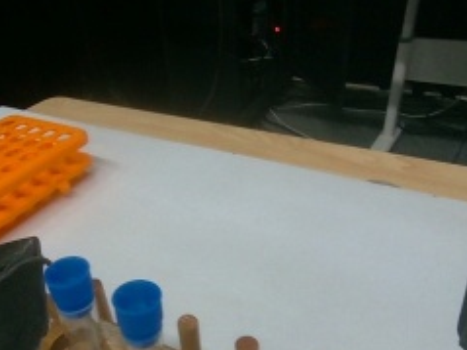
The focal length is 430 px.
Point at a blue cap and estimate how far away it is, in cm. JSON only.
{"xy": [137, 294], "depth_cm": 14.1}
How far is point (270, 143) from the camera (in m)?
0.52
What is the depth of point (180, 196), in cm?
40.6
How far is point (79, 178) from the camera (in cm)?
44.9
